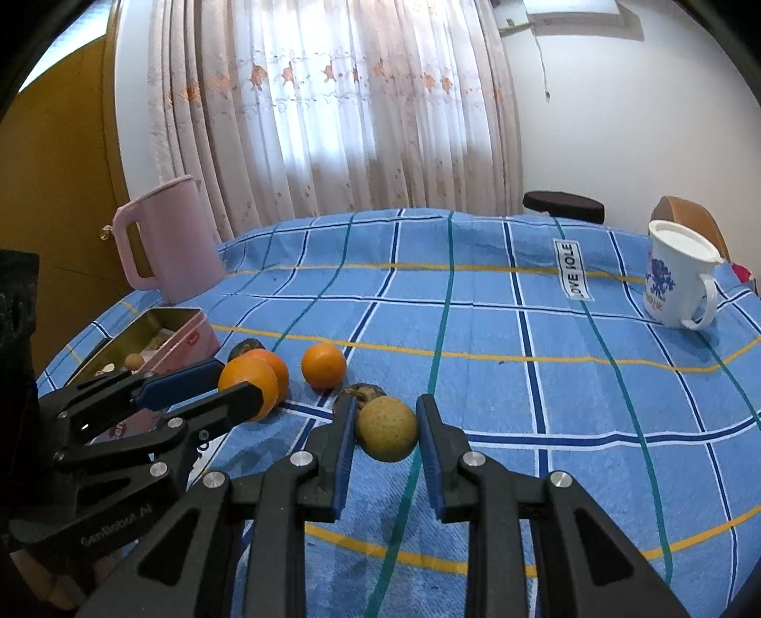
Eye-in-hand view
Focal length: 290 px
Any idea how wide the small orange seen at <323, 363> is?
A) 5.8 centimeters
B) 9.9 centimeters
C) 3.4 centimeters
C
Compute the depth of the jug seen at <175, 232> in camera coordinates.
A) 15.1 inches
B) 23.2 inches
A
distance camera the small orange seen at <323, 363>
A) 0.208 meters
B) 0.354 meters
A
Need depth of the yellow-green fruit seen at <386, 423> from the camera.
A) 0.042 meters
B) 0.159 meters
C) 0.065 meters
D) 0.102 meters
D
